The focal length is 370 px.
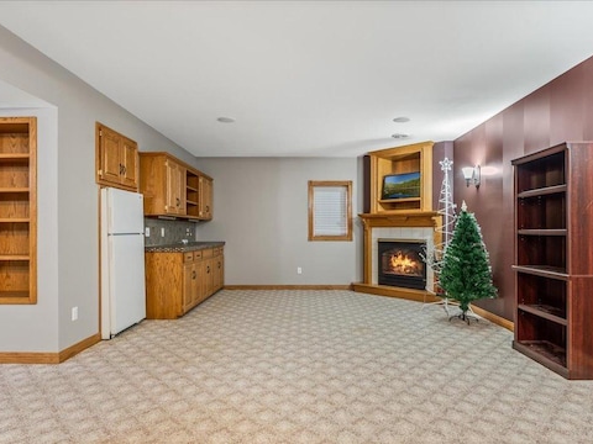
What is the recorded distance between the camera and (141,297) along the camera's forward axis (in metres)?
4.87

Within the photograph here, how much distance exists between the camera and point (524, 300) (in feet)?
12.2

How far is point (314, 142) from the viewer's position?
20.5 ft

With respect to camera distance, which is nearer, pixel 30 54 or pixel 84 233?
pixel 30 54

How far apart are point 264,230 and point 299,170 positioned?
55.6 inches

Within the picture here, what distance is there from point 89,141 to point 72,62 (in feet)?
2.81

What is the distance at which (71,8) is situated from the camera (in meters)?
2.47

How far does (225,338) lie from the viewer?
4.17m

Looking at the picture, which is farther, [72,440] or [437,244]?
[437,244]

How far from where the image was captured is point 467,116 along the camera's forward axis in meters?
4.75

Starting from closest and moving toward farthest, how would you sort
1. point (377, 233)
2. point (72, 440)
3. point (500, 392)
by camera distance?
point (72, 440) < point (500, 392) < point (377, 233)

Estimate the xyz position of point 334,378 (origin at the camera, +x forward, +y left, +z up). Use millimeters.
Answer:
(3025, -311, -1279)

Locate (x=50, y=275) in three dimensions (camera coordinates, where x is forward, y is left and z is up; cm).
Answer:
(344, 225, -49)

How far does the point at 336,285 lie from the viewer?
747 cm

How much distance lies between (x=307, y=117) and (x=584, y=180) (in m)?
3.10

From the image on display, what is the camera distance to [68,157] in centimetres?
360

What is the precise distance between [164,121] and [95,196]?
156cm

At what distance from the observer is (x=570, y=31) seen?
2691 mm

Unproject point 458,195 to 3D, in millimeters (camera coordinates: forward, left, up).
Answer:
(5945, -2642, 433)

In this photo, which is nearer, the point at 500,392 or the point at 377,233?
the point at 500,392

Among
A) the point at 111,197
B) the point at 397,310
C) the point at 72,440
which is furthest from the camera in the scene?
the point at 397,310

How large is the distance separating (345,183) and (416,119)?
9.07ft

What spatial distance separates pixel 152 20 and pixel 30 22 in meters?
0.89
